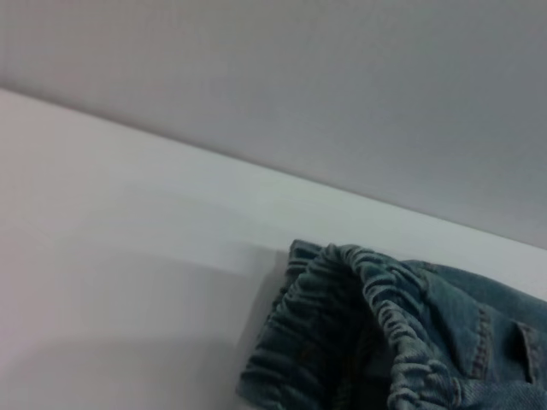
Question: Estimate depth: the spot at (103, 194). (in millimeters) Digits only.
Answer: 295

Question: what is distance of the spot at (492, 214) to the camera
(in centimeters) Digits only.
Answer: 36.3

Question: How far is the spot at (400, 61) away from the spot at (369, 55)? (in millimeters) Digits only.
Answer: 17

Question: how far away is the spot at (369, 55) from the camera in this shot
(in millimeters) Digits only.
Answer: 278

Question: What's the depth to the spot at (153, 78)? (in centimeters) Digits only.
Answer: 30.1

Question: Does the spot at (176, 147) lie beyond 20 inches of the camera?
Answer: No.

